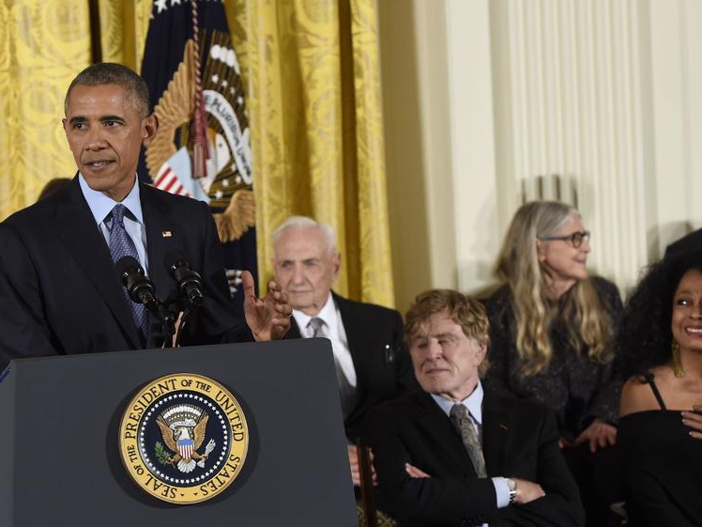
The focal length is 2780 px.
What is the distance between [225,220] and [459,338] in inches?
119

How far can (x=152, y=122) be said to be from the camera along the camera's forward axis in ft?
20.1

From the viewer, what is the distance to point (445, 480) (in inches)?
316

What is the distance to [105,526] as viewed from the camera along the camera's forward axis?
4.61 meters

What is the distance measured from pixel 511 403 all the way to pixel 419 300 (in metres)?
0.46

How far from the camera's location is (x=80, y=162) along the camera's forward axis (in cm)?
581

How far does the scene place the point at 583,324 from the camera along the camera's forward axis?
35.1 feet

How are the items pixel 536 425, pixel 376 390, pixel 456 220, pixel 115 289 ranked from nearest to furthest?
1. pixel 115 289
2. pixel 536 425
3. pixel 376 390
4. pixel 456 220

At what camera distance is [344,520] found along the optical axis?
4749 mm

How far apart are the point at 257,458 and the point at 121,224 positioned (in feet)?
4.39

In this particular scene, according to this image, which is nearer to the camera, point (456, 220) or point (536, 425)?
point (536, 425)

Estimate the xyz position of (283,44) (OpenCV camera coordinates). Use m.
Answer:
(-0.30, -0.98, 12.44)

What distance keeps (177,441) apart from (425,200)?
783cm

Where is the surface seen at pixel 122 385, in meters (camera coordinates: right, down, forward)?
(-0.39, 0.21, 4.71)

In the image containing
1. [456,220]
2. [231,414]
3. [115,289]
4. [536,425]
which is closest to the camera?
[231,414]

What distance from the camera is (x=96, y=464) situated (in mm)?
4646

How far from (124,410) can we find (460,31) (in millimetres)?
7642

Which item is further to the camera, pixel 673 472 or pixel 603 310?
pixel 603 310

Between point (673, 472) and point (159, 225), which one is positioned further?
point (673, 472)

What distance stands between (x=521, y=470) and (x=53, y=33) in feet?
13.4

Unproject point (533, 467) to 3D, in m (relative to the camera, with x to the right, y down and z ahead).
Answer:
(0.55, 0.61, 8.36)

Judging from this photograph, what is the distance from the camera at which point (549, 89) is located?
12.2 metres

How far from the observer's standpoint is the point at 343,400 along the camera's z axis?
10125 millimetres
